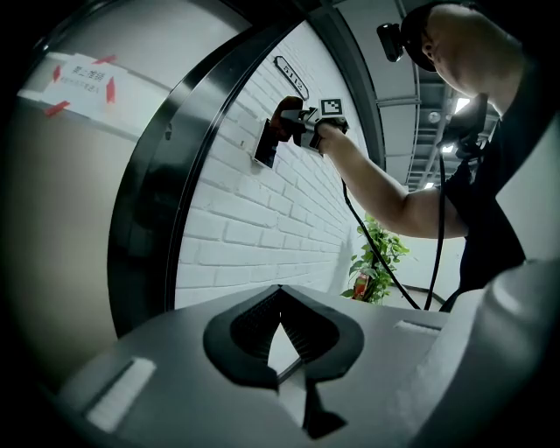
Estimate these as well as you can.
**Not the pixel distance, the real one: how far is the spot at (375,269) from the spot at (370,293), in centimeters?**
27.5

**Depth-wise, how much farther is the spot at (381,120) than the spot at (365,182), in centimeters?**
115.8

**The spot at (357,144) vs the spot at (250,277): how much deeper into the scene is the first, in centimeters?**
111.0

